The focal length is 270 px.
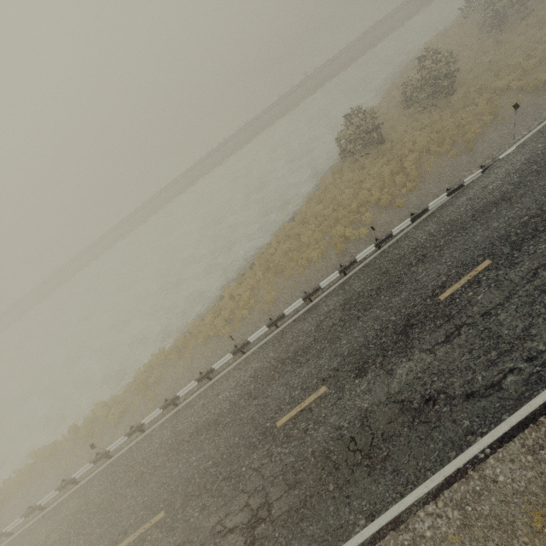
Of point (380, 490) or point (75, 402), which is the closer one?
point (380, 490)

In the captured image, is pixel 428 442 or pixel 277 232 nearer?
pixel 428 442

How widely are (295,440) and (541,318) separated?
27.5 feet

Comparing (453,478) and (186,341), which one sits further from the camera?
(186,341)

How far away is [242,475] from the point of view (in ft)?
30.6

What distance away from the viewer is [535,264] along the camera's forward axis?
894 centimetres

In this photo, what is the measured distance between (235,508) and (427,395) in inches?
278

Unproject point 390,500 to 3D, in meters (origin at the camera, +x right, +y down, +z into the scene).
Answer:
(3.10, 6.01, 7.21)

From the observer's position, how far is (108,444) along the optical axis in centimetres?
1371

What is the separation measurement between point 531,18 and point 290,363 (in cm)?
2779

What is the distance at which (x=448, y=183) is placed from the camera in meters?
13.4

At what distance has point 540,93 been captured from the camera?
558 inches

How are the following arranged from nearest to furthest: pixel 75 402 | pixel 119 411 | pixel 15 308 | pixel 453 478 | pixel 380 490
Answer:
1. pixel 453 478
2. pixel 380 490
3. pixel 119 411
4. pixel 75 402
5. pixel 15 308

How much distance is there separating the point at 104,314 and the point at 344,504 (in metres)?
25.0

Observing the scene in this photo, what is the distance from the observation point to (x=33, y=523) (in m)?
12.7

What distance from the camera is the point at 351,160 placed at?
18922mm

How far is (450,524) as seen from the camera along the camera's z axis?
656 cm

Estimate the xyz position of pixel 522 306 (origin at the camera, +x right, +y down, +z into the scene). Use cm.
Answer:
(768, 104, 840)

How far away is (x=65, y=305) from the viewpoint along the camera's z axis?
3228 cm

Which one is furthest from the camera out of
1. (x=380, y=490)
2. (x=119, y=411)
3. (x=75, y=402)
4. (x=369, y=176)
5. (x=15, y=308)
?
(x=15, y=308)
